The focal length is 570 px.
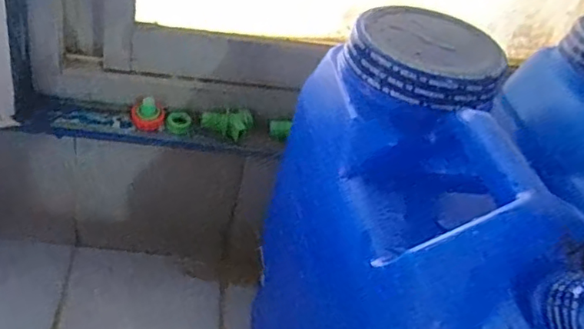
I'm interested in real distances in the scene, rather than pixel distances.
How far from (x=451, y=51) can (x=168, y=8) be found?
0.396 metres

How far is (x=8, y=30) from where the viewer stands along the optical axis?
1.813 feet

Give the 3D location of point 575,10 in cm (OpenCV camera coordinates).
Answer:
(29.9, -17.0, 68.8)

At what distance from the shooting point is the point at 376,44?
466 mm

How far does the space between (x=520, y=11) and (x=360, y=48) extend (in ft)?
0.947

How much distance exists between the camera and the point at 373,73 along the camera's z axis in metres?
0.463

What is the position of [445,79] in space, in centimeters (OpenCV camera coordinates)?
(10.8, -6.4, 45.1)

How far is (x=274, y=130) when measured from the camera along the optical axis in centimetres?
69.1

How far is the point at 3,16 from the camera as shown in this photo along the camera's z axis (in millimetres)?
534

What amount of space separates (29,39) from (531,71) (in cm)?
51.0

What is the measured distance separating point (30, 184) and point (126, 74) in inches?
7.47

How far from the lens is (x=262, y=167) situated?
705 mm

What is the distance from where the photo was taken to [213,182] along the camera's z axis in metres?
0.723

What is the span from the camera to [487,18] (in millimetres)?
672

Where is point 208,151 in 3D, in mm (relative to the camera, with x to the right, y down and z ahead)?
(-104, -16, 697)

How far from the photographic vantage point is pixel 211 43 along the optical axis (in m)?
0.637
